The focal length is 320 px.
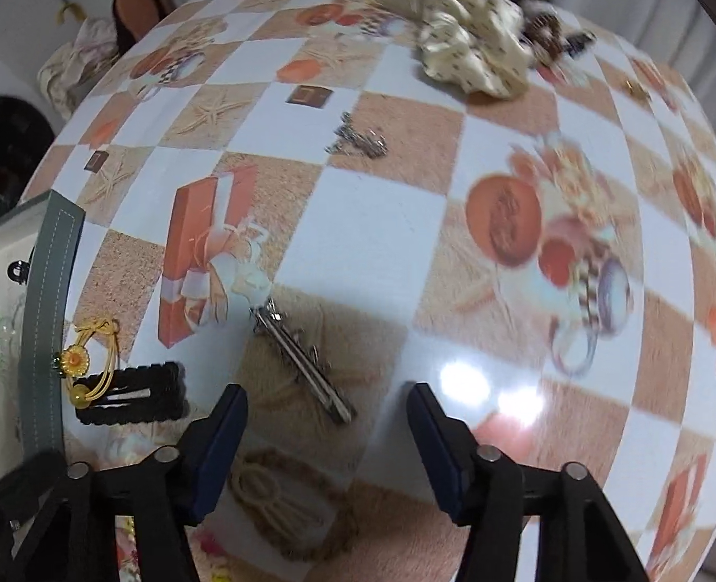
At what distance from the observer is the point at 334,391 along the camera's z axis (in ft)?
0.416

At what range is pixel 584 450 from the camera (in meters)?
0.111

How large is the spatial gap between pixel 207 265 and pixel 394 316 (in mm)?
93

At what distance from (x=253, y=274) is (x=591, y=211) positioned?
0.185m

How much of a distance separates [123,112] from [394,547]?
35.7cm

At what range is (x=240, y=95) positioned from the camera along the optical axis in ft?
0.596

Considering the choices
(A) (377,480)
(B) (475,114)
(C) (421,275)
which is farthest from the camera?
(B) (475,114)

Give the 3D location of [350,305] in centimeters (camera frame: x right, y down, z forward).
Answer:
(-0.3, 0.6, 13.7)

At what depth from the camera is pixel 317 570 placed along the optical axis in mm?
103

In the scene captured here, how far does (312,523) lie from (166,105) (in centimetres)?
29.0

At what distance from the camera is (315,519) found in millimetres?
111

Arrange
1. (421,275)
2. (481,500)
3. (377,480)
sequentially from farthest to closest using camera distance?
1. (421,275)
2. (377,480)
3. (481,500)

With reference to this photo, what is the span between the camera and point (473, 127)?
161 mm

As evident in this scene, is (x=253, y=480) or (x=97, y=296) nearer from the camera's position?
(x=253, y=480)

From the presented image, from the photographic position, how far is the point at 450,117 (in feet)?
0.537

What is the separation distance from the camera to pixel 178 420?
4.98 inches

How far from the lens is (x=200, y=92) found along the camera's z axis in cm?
18.8

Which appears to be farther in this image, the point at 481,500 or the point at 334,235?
the point at 334,235

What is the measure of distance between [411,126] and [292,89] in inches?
3.27

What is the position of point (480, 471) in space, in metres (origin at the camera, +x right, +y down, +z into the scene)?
(0.032, 0.045, 0.068)

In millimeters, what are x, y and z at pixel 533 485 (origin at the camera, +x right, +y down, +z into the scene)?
(48, 49, 64)

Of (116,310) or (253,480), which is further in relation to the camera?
(116,310)
